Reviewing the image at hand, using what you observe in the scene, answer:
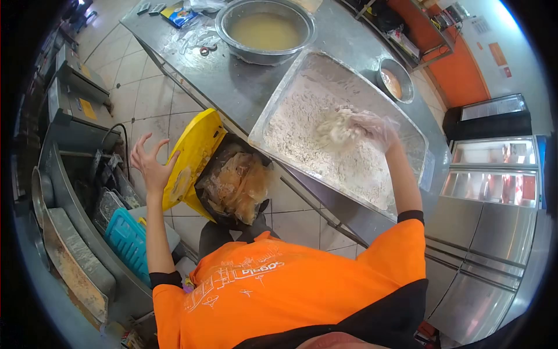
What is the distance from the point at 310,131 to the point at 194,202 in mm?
744

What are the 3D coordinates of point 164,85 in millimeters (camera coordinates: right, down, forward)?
(-956, -707, 1045)

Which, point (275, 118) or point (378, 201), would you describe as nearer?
point (275, 118)

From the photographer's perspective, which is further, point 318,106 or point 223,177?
point 223,177

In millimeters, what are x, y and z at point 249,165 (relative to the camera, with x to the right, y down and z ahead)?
(-162, -44, 808)

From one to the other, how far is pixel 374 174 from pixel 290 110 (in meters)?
0.368

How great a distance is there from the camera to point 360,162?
567 mm

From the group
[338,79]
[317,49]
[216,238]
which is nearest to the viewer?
[317,49]

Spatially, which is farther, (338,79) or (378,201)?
(378,201)

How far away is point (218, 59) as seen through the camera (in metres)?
0.464

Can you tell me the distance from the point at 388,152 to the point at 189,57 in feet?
2.171

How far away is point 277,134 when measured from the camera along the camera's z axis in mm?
456

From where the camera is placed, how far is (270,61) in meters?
0.450

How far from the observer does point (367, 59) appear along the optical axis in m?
0.596

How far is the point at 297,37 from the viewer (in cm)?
49.4

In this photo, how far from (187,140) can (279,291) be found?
45.0 centimetres

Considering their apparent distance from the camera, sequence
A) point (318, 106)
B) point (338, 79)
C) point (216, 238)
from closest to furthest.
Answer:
point (338, 79) < point (318, 106) < point (216, 238)

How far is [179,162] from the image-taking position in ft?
1.488

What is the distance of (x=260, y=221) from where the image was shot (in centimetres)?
77.0

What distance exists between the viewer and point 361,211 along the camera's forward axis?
0.590 m

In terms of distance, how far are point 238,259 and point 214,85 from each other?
494mm

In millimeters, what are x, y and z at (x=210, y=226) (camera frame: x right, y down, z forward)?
(-363, 251, 797)

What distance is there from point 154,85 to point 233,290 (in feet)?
5.098
